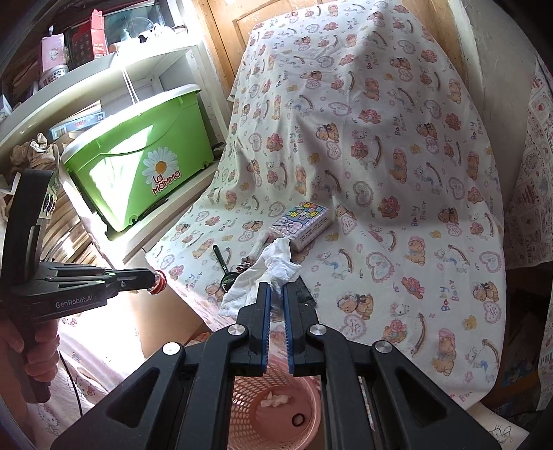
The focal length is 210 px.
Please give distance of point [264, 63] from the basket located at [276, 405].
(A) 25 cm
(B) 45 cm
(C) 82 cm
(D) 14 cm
C

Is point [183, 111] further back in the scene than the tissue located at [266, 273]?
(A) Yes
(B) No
A

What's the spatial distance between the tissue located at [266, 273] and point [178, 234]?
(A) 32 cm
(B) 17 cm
A

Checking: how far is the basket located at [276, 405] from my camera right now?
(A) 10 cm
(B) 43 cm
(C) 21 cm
B

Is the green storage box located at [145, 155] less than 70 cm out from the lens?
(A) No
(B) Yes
B

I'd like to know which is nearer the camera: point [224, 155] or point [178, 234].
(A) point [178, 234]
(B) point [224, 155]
A

